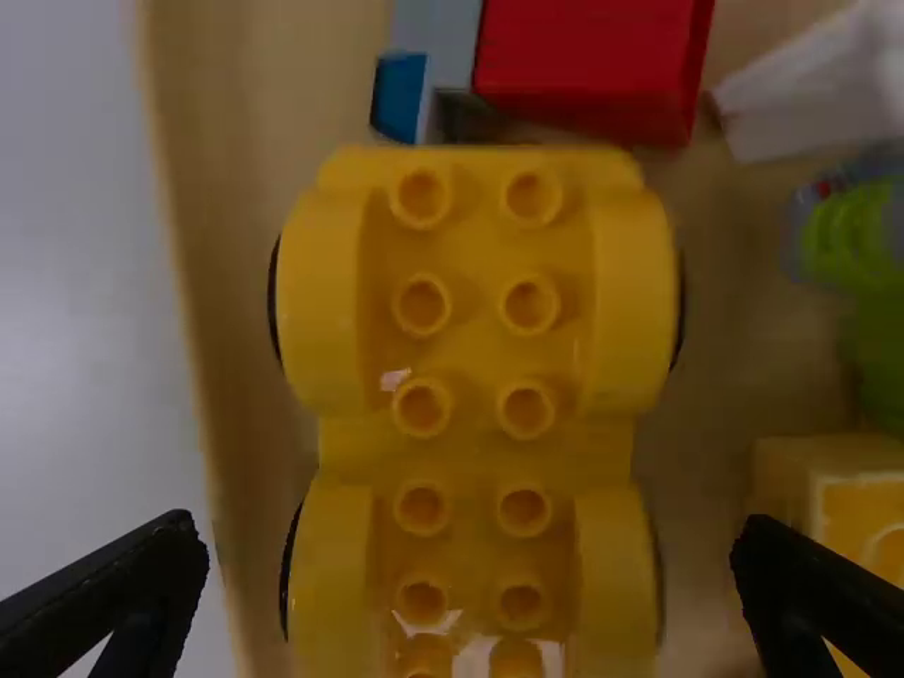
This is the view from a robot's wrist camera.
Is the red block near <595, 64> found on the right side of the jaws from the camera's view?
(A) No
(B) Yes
(B) Yes
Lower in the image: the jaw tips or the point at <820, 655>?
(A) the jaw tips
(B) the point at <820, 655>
(B) the point at <820, 655>
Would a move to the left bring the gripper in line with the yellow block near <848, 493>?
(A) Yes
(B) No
(B) No
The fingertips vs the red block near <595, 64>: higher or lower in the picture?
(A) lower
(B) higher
(A) lower
